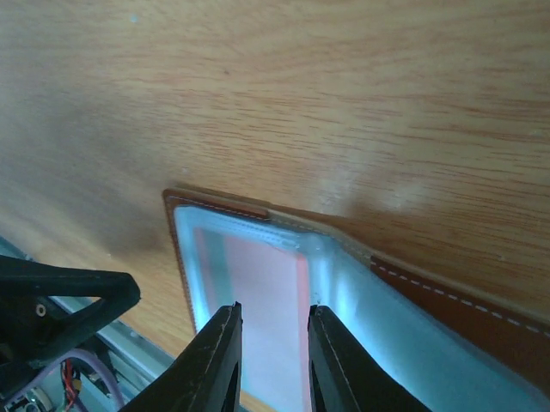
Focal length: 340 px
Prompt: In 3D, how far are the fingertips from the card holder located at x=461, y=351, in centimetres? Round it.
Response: 6

